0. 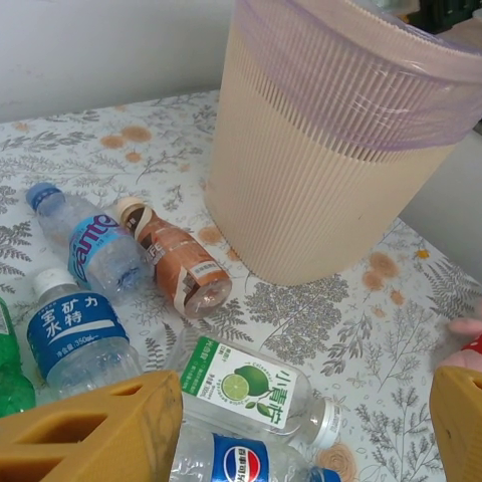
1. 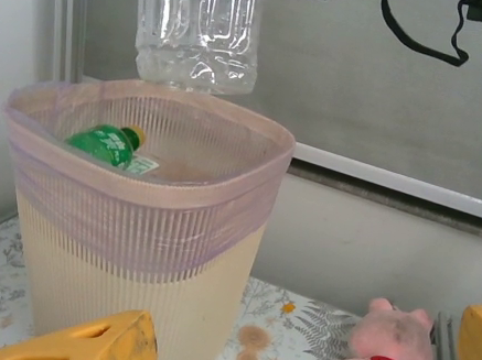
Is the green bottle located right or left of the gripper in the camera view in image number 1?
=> Left
